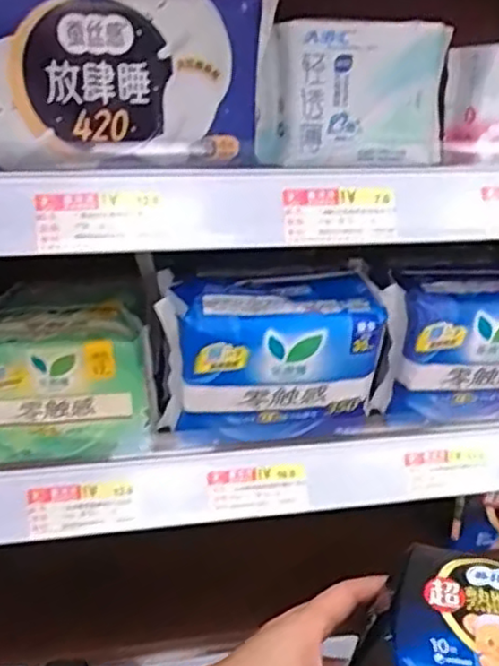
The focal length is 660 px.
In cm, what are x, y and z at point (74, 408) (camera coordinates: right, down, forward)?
(-10.8, 4.7, 41.5)

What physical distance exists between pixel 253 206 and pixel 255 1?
105 millimetres

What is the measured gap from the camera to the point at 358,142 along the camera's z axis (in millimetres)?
377

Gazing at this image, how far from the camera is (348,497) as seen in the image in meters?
0.438

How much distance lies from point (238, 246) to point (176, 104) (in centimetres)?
8.2

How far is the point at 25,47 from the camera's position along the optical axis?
0.333m

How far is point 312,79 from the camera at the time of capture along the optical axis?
14.33 inches

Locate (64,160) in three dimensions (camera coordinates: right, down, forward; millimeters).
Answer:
(-96, -90, 353)

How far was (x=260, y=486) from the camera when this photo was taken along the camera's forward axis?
43.0 cm

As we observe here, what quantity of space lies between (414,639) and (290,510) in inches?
4.36

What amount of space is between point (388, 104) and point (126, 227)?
159 millimetres

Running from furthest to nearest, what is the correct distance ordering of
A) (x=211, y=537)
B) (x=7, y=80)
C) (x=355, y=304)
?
1. (x=211, y=537)
2. (x=355, y=304)
3. (x=7, y=80)

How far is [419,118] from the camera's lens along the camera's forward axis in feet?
1.220

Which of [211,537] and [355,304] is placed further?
[211,537]

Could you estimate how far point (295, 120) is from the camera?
37.6cm

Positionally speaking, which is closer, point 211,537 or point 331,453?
point 331,453

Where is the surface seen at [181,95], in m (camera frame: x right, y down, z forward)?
(-0.036, -0.125, 0.356)

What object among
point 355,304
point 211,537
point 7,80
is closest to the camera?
point 7,80

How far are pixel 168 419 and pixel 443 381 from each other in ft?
0.610

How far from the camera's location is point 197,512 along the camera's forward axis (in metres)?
0.422

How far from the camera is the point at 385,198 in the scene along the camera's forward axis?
0.373 meters

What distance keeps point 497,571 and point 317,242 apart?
8.94 inches
